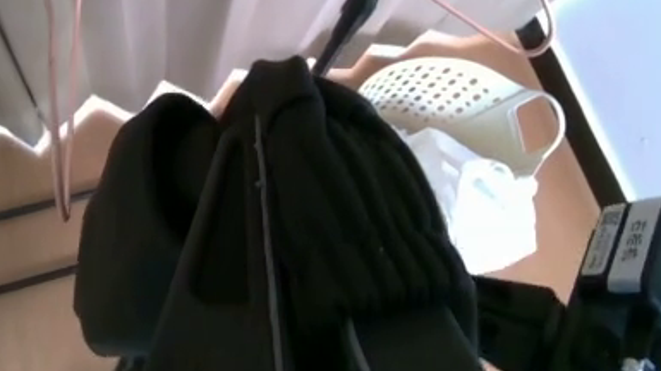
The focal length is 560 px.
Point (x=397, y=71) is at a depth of 129.0 cm.
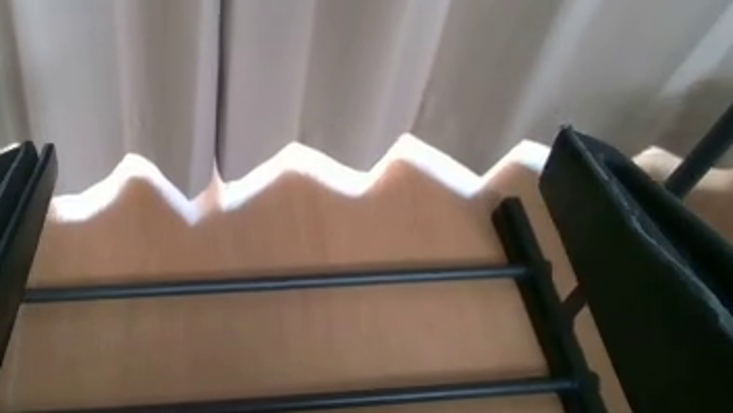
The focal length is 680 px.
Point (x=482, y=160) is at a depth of 107.6 cm.
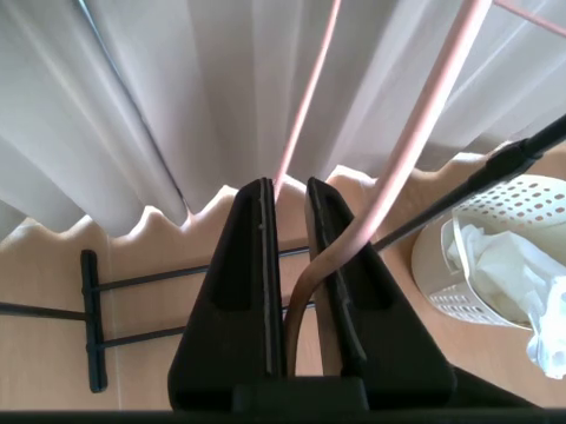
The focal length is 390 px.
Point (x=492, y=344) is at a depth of 118.4 cm.
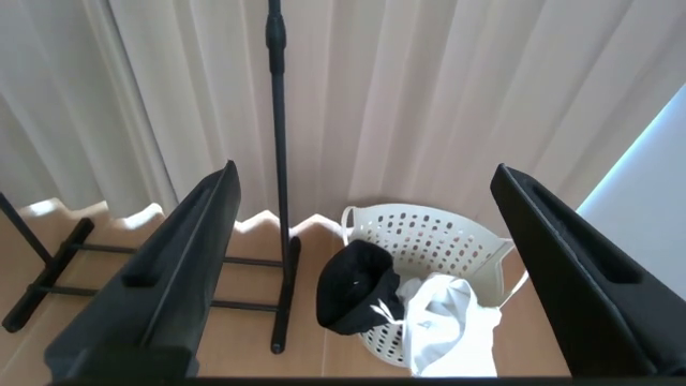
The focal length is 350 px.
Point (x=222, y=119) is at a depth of 100.6 cm.
